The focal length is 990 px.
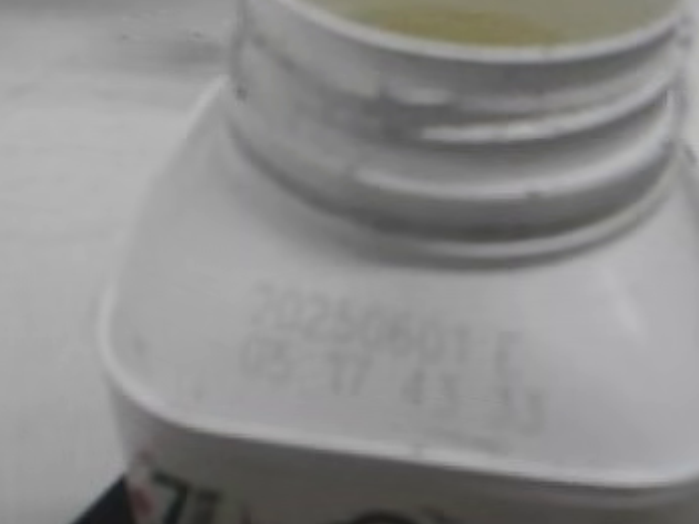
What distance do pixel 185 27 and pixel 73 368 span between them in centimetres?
13.0

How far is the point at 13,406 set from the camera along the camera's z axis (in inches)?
7.12

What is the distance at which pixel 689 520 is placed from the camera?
0.295 ft

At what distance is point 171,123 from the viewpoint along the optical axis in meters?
0.246

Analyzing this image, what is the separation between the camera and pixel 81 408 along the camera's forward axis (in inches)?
7.12

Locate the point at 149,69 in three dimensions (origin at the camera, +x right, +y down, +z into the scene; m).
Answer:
(-0.054, -0.052, 0.265)

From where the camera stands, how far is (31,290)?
7.99 inches

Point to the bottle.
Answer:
(420, 418)

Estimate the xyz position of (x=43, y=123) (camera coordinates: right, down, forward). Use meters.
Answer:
(-0.076, -0.034, 0.246)

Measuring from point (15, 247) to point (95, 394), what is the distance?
4.6 cm

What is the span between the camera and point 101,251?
0.212 metres

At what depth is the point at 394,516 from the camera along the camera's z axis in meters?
0.079

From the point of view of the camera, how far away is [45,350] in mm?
191

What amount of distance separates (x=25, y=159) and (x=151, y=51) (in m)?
0.055
